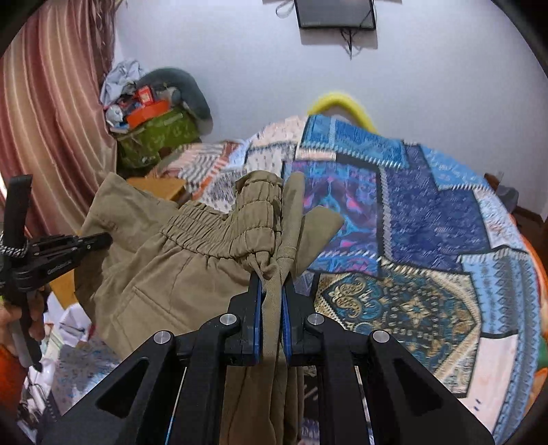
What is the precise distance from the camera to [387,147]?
1.405ft

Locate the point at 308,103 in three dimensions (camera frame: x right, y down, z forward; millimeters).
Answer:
(241, -728, 1086)

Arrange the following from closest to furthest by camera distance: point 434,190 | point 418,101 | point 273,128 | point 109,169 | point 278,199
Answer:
point 278,199 → point 434,190 → point 273,128 → point 418,101 → point 109,169

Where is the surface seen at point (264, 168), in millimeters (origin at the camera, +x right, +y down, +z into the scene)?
(-7, -129, 453)

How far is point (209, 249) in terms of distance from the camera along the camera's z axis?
0.161 meters

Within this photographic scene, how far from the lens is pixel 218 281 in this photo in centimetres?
14.3

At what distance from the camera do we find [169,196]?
55.2 centimetres

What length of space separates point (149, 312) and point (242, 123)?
1.415m

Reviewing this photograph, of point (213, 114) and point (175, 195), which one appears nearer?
point (175, 195)

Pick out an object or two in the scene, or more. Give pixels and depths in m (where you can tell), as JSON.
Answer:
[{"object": "dark screen", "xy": [336, 13]}, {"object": "patchwork quilt", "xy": [427, 219], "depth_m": 0.292}, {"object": "white wall", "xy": [427, 75]}, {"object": "striped curtain", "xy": [45, 102]}]

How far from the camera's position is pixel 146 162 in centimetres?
123.3

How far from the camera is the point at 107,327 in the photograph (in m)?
0.142

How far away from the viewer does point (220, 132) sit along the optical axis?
1427 millimetres

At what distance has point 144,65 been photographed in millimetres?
1116

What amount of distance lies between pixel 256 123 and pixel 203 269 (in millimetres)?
1348

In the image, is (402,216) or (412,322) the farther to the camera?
(402,216)

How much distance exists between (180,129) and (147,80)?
18.16 inches

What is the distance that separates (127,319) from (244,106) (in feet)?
4.549
